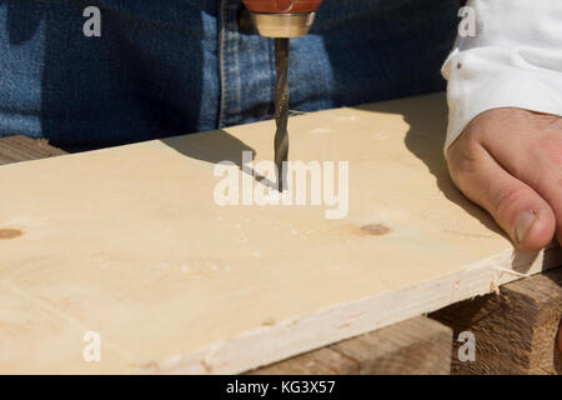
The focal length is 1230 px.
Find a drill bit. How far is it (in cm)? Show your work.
Location: (281, 110)
Edges: (281, 38), (281, 190)
Size in the image = 190 - 38 = 152 px
True size ~ 7.8 cm
Distance from the camera = focal length * true size / size in the image = 1230 * 7.8 / 152 = 63.1 cm
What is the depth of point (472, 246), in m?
0.586
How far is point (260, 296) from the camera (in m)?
0.528
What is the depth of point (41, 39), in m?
0.825
